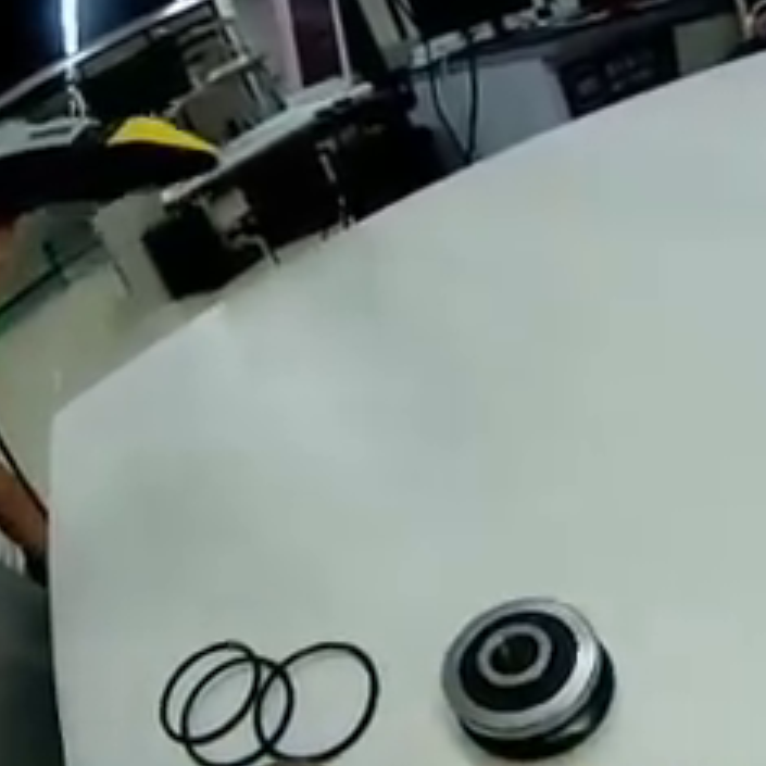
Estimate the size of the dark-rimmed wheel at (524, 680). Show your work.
True span ≈ 4.1 cm
Edges: (453, 716), (602, 642)
Span in the image = sqrt((602 - 453)^2 + (716 - 642)^2) = 166 px
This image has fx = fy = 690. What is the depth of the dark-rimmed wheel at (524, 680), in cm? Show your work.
Depth = focal length * true span / span in the image = 690 * 4.1 / 166 = 17.0 cm
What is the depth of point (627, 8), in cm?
199.5
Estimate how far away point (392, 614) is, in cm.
22.2
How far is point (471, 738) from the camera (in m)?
0.17
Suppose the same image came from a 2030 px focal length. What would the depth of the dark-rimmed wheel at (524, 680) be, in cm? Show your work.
Depth = focal length * true span / span in the image = 2030 * 4.1 / 166 = 50.1 cm
